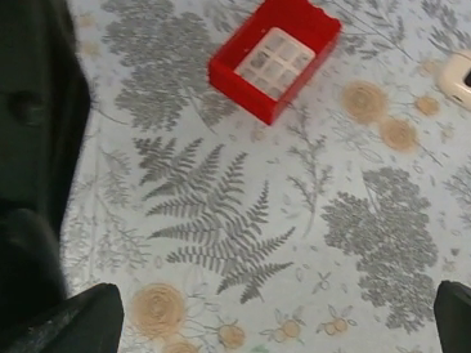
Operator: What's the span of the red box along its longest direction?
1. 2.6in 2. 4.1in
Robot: 2. 4.1in
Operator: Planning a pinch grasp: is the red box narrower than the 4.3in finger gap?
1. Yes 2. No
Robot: 1. Yes
